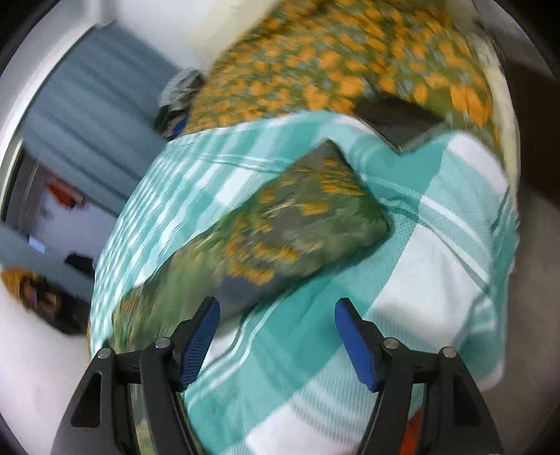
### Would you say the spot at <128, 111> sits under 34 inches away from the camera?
no

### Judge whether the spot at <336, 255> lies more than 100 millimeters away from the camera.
yes

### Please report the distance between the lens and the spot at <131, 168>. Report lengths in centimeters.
177.7 centimeters

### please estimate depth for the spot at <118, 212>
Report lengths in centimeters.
189.6 centimeters

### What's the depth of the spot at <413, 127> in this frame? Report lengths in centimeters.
16.9 centimeters

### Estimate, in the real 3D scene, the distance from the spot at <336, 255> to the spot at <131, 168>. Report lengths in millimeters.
2366 millimeters

